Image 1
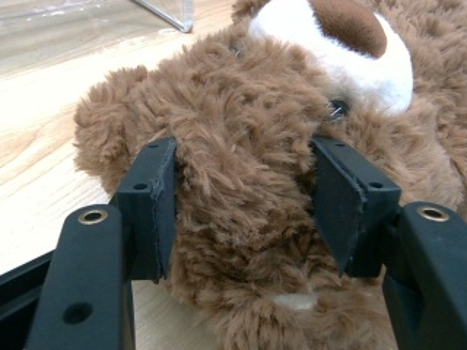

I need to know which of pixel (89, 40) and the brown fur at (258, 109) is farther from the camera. Pixel (89, 40)
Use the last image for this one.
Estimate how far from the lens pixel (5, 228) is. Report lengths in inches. Roughly 6.3 inches
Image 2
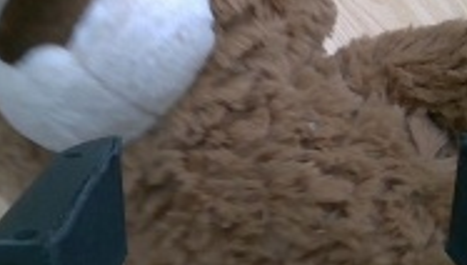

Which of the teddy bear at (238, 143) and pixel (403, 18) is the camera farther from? Pixel (403, 18)
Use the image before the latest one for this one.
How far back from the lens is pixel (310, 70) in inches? Roughly 4.4 inches
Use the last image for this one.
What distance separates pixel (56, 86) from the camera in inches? Roughly 5.1 inches
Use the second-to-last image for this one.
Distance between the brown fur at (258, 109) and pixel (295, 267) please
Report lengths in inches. Roughly 2.1 inches
